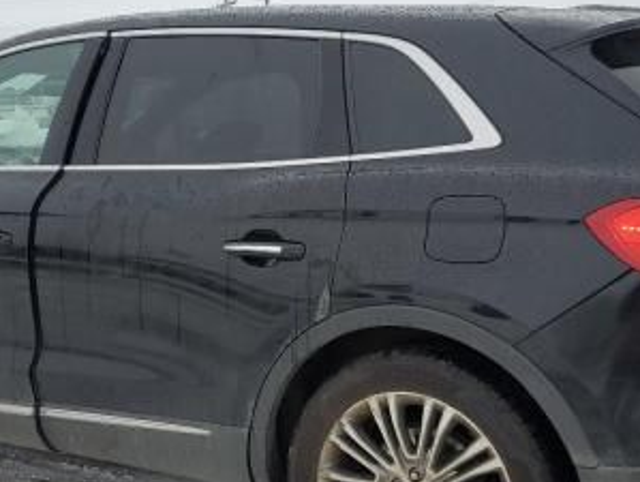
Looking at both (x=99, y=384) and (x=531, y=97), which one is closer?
(x=531, y=97)

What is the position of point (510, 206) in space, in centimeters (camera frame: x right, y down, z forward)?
(47, -8, 267)

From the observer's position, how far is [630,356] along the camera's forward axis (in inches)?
98.8

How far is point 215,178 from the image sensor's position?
3.16 m

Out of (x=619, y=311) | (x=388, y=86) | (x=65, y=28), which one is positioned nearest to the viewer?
(x=619, y=311)

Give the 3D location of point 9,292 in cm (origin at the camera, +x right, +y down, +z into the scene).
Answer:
(-103, 17, 349)

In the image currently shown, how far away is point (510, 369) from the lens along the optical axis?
2632 millimetres

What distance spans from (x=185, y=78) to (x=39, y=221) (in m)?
0.66

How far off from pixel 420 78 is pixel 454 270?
0.58 metres

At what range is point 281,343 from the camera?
297 cm

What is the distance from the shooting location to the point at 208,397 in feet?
10.3

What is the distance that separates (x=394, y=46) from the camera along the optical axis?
3018 mm

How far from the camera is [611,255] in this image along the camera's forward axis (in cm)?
253

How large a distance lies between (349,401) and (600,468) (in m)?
0.68

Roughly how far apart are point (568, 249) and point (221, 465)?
49.3 inches

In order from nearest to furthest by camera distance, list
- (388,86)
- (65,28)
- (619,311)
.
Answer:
1. (619,311)
2. (388,86)
3. (65,28)

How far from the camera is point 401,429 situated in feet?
9.26

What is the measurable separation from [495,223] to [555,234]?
0.16 meters

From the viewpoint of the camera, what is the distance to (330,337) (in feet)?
9.47

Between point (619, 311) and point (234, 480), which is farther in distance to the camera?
point (234, 480)

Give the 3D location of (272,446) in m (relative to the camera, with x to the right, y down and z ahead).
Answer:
(-0.14, 0.61, 3.10)

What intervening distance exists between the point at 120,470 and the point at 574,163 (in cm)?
240

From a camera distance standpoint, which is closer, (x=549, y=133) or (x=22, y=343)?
(x=549, y=133)
